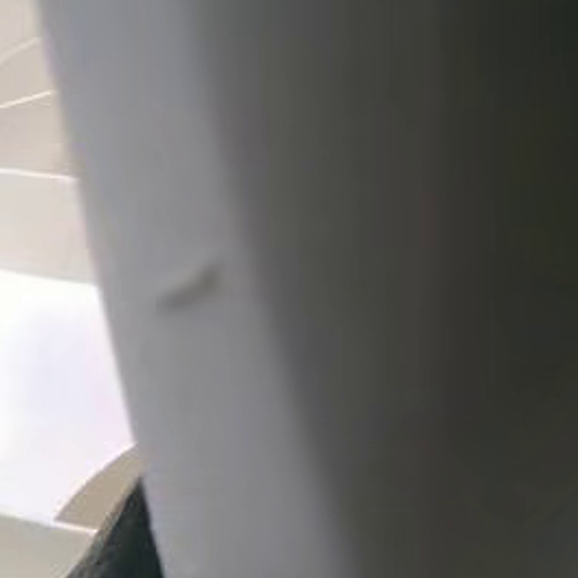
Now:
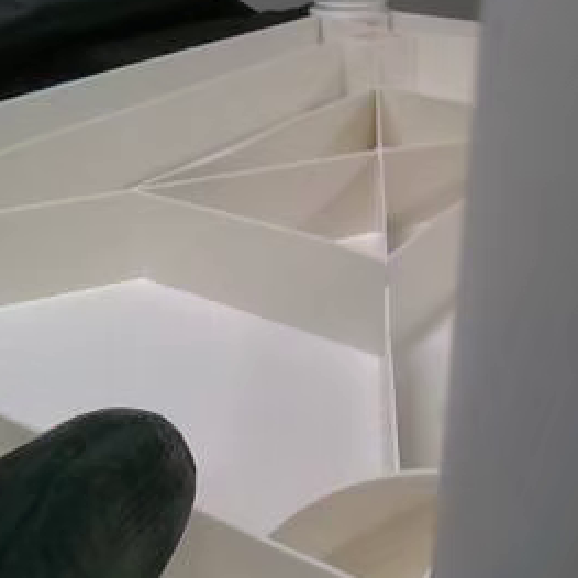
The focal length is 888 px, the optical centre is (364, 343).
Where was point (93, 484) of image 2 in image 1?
on the gripper
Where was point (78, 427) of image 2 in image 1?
on the gripper
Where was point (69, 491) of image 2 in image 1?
on the gripper
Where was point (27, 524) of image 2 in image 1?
on the gripper
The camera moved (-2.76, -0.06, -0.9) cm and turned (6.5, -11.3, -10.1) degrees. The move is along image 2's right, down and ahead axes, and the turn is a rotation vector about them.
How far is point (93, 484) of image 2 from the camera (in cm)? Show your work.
Match in image 1: it moves with the camera, so can't triangulate
Estimated depth: about 7.6 cm
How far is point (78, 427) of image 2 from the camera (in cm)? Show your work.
Match in image 1: it moves with the camera, so can't triangulate
Estimated depth: about 8.3 cm
